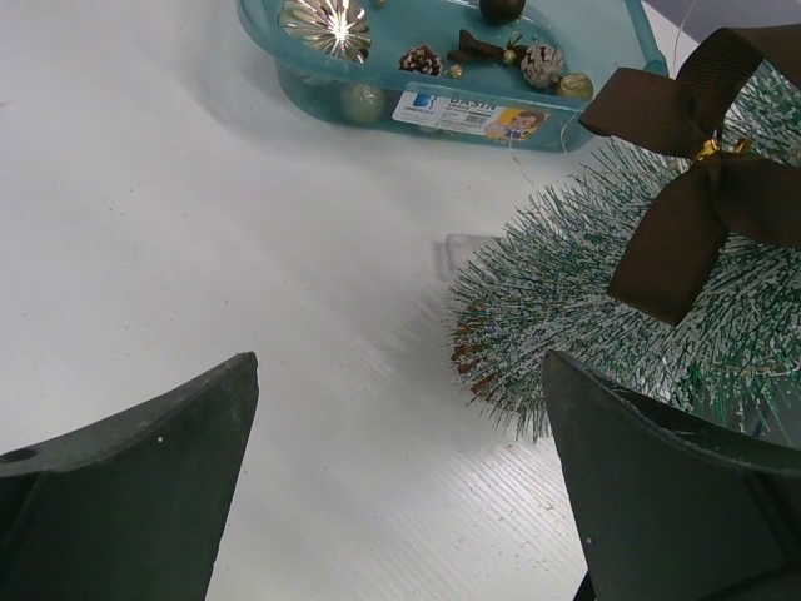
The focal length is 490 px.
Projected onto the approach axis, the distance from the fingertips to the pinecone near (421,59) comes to 36 centimetres.
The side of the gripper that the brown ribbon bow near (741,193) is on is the right.
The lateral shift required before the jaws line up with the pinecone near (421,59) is 2 centimetres to the right.
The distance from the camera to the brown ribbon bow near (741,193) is 12 centimetres.
